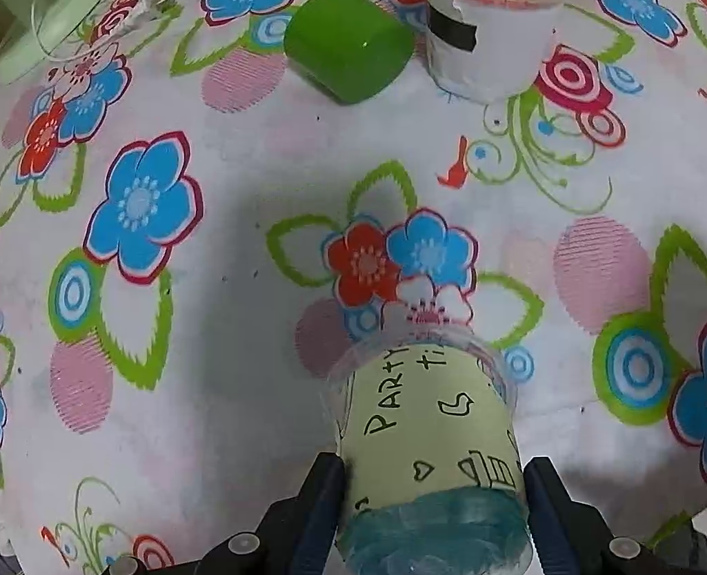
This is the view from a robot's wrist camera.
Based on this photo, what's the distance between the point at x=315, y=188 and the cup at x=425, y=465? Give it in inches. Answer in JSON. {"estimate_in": 5.9}
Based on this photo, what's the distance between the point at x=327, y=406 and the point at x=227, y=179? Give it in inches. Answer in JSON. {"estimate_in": 5.0}
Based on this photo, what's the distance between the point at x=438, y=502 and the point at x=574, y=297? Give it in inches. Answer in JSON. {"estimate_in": 5.2}
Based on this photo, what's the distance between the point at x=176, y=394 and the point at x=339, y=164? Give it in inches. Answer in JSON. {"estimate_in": 5.5}
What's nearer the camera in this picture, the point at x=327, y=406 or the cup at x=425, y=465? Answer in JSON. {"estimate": "cup at x=425, y=465"}
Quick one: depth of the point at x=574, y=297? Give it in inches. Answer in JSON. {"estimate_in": 7.1}
